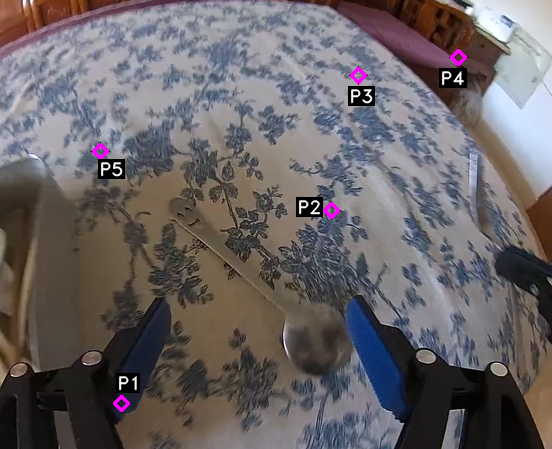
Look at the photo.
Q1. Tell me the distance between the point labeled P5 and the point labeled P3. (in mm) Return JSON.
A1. {"result_mm": 340}

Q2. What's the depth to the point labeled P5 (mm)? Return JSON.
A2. {"result_mm": 210}

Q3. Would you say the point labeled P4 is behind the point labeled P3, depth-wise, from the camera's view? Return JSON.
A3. {"result": true}

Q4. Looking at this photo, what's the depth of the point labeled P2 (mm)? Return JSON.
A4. {"result_mm": 217}

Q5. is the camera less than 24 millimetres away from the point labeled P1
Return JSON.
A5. {"result": false}

